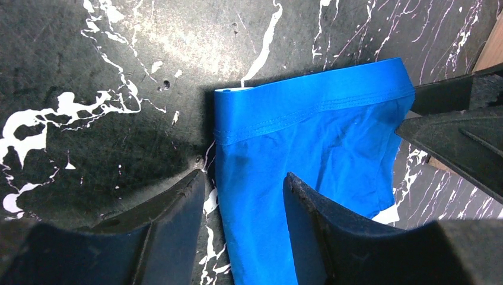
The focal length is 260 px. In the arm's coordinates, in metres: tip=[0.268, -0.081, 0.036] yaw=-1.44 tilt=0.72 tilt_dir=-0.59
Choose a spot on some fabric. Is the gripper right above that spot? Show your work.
Fabric: at (309, 124)
Spot straight below the gripper: (235, 169)
Gap right in the image ≈ 0.062 m
Gap up in the image ≈ 0.019 m
Image right, in the arm's axes = (cos(yaw), sin(yaw)) = (cos(-1.44), sin(-1.44)) = (0.130, -0.991)
Image up, in the arm's axes = (-sin(yaw), cos(yaw)) = (0.991, 0.130)
Move = gap right * image right + gap up * image up = 0.062 * (0.130, -0.991) + 0.019 * (0.991, 0.130) = (0.027, -0.059) m
Goal = tip + move = (0.268, -0.081) + (0.027, -0.059) = (0.295, -0.140) m
Length of the move = sqrt(0.027^2 + (-0.059)^2) = 0.065 m
Lined up (within 0.02 m)? 0.065 >= 0.02, so no
